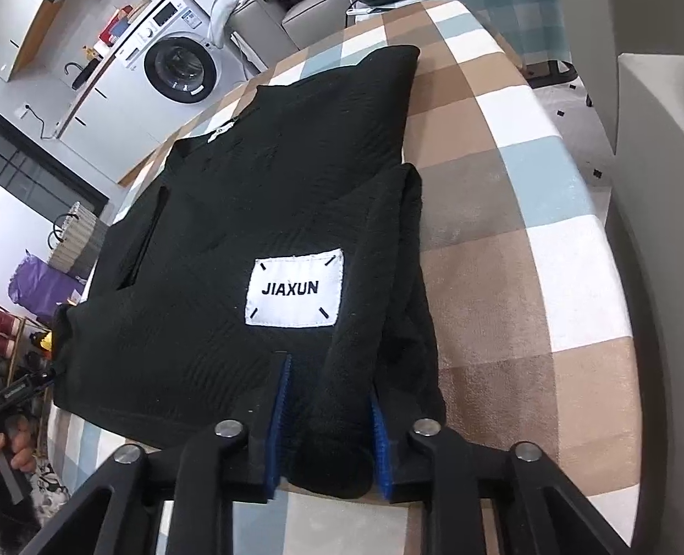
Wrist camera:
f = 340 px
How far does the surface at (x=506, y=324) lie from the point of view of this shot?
14.4 cm.
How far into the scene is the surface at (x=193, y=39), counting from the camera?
145.1 cm.
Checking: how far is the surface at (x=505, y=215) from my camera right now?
17.0 cm.
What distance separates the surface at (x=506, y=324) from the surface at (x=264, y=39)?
179.2 cm.
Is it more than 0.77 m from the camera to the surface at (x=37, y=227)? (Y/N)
Y.
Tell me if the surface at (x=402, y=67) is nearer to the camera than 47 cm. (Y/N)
Y.
